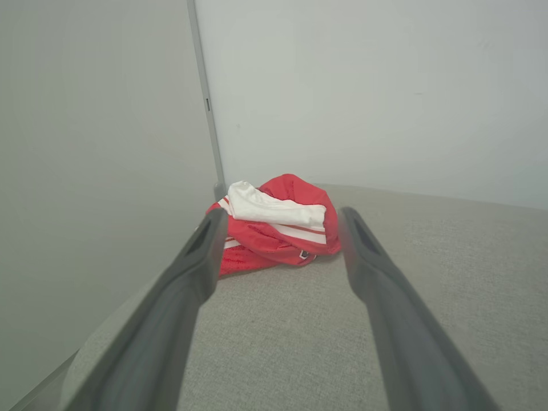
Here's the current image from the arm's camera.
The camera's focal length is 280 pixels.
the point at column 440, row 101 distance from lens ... 58.5 cm
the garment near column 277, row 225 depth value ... 34.7 cm
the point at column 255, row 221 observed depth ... 35.1 cm
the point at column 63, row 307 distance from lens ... 63.4 cm
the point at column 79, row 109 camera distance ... 58.6 cm
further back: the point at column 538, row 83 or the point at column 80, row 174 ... the point at column 80, row 174
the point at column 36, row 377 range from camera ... 60.6 cm
